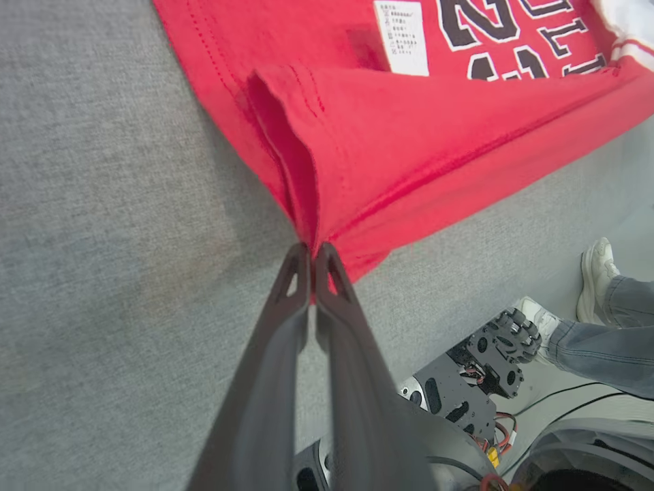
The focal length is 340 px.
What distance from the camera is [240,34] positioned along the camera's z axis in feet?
0.426

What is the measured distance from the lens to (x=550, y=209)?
0.898 ft

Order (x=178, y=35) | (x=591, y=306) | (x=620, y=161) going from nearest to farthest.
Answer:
(x=178, y=35)
(x=620, y=161)
(x=591, y=306)

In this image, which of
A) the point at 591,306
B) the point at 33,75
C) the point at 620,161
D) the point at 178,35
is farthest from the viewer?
the point at 591,306

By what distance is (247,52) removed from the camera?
0.432ft

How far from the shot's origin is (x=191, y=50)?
0.395 feet

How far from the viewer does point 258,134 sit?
131 mm

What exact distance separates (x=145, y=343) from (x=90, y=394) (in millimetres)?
26

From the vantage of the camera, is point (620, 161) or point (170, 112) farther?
point (620, 161)

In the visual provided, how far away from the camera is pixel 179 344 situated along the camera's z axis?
13.1 cm

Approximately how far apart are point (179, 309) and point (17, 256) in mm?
56

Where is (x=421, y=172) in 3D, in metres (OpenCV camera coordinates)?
(0.046, -0.035, 0.165)

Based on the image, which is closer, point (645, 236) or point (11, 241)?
point (11, 241)

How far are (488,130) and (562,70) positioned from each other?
0.336 feet

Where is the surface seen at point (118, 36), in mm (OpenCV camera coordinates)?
(-73, -74, 108)

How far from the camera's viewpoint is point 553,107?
20.7 centimetres

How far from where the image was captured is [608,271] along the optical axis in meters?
1.012

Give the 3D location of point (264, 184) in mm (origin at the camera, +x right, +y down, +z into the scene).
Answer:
(-27, -26, 142)

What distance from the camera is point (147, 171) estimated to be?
117 millimetres

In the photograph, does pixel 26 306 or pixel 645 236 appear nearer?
pixel 26 306

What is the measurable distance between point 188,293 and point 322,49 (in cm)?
12.2

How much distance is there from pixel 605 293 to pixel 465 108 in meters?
1.089

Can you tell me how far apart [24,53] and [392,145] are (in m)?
0.139
